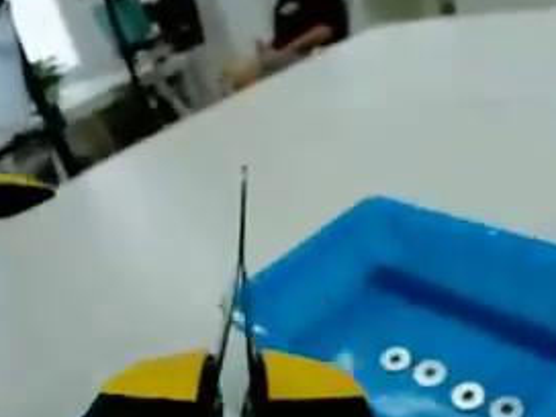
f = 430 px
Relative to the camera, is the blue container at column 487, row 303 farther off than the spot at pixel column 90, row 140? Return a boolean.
False
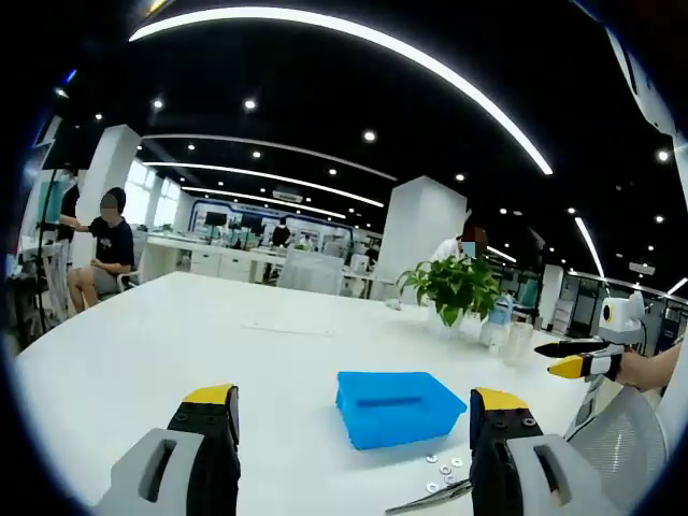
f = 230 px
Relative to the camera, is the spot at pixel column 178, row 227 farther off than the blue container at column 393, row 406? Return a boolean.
True
